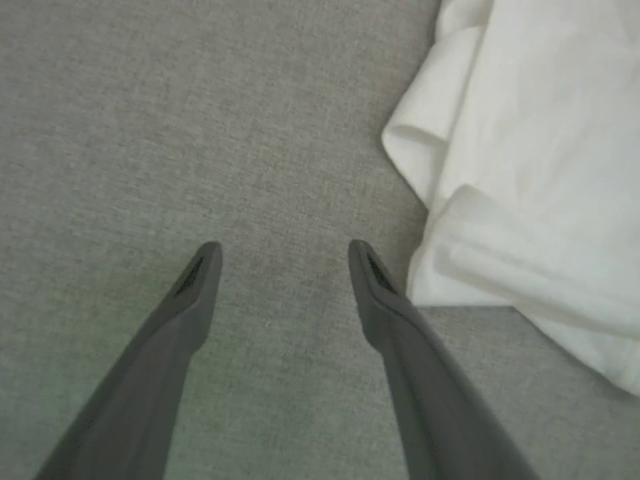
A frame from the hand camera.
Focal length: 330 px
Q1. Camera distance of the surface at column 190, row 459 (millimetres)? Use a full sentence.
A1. The surface at column 190, row 459 sits 119 millimetres from the camera.

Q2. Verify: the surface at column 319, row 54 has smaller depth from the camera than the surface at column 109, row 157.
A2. No.

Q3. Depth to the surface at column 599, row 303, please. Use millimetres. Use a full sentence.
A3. In this image, the depth of the surface at column 599, row 303 is roughly 146 millimetres.

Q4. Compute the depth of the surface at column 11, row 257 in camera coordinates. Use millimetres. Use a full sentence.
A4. Seen from the camera, the surface at column 11, row 257 lies at a depth of 106 millimetres.

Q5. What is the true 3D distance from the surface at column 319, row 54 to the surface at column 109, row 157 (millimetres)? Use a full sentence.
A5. The distance of the surface at column 319, row 54 from the surface at column 109, row 157 is about 101 millimetres.

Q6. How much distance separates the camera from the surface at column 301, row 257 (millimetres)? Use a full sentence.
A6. Measured from the camera, the surface at column 301, row 257 is 133 millimetres away.

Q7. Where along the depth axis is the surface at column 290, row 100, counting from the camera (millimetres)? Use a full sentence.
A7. Looking through the camera, the surface at column 290, row 100 is about 139 millimetres away.

